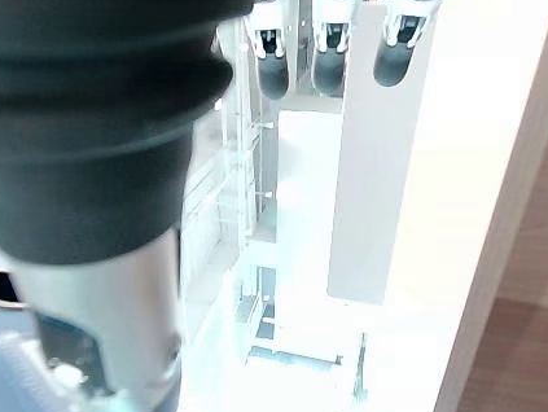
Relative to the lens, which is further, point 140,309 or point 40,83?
point 140,309

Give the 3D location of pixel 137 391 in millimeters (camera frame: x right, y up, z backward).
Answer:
(-29, -39, -85)

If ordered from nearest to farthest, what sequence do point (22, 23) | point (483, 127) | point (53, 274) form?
point (22, 23) < point (53, 274) < point (483, 127)

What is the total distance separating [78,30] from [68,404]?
0.407ft

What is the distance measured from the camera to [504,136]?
7.39 inches

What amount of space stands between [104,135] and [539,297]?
1.812 feet

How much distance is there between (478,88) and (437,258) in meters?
0.107

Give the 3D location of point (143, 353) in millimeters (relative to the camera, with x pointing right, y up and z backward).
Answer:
(-26, -29, -80)

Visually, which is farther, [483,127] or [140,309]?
[483,127]

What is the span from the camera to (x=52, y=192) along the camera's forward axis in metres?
0.059

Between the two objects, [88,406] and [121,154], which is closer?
[121,154]

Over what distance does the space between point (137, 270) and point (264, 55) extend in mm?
123

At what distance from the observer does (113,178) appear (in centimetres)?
6.0

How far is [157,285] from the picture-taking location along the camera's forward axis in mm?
76

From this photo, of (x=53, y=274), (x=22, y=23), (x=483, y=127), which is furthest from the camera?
(x=483, y=127)

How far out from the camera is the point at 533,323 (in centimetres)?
46.9

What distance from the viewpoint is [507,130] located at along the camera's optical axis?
186 mm

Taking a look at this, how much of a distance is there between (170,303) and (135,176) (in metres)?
0.032

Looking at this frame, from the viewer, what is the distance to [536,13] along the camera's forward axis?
162 millimetres

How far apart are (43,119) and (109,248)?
2.4 centimetres

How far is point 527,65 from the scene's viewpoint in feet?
0.559

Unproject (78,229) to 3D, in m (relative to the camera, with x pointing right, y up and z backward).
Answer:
(-0.031, -0.004, -0.063)

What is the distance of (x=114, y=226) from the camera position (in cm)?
6.4
